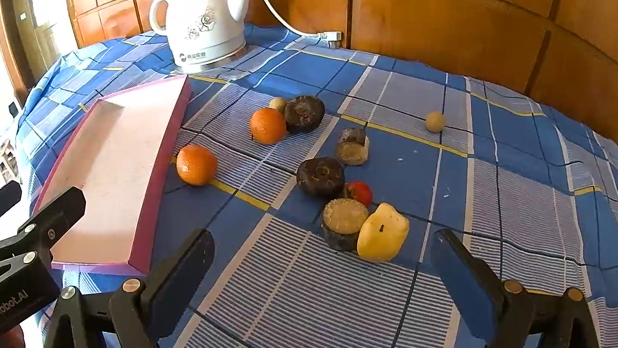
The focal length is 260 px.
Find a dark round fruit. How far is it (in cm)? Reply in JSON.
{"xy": [320, 177], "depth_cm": 22.1}
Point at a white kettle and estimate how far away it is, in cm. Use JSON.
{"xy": [203, 24], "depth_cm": 36.5}
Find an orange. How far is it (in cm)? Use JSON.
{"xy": [196, 164], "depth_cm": 21.5}
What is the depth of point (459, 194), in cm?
23.6
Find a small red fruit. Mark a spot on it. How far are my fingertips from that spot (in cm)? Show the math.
Where the fingertips would meet: at (324, 223), depth ≈ 12.9 cm
Small red fruit: at (359, 193), depth ≈ 21.2 cm
Ahead = object depth − fingertip depth = 21.2 − 12.9 = 8.3 cm
Right of the fingertips ≈ 3.0 cm
Down from the fingertips ≈ -0.2 cm
Straight-line distance = √(ahead² + right² + down²) = √(8.3² + 3.0² + (-0.2)²) = 8.8 cm
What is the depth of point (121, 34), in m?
0.74
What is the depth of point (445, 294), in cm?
16.3
